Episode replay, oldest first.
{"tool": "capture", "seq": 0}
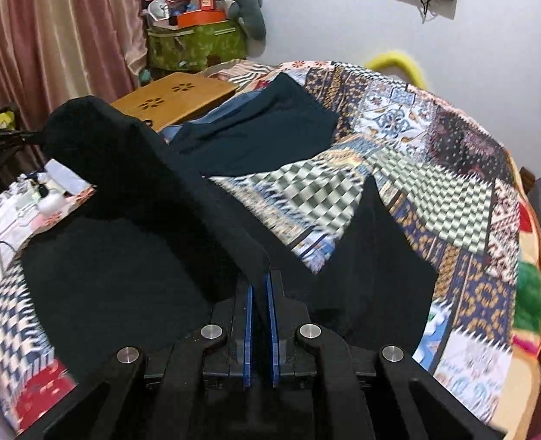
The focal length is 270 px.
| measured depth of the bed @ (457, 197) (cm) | 42.9 |
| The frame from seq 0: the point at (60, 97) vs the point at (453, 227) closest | point at (453, 227) |
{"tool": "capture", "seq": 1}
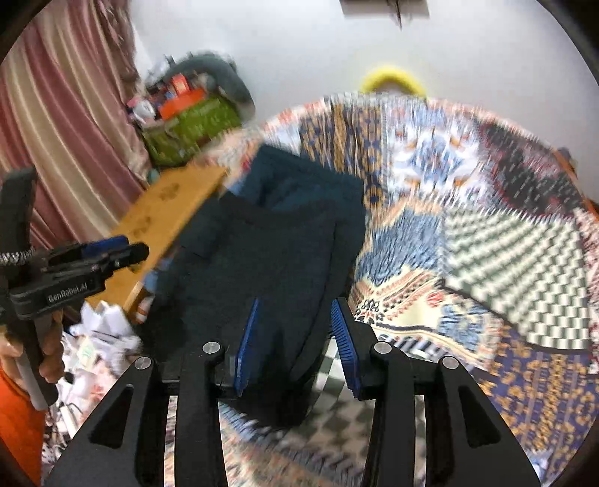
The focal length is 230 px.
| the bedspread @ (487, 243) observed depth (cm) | 20.1 |
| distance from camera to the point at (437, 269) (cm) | 17.7 |
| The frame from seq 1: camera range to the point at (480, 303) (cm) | 15.1 |
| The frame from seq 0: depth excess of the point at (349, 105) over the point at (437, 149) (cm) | 11.7 |
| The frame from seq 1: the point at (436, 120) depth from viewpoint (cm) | 34.5 |
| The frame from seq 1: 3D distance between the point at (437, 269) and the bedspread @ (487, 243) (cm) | 10.6 |
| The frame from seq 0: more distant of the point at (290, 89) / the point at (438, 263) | point at (290, 89) |
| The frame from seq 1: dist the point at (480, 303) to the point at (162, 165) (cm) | 179.2 |
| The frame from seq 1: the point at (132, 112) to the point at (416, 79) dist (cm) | 180.6 |
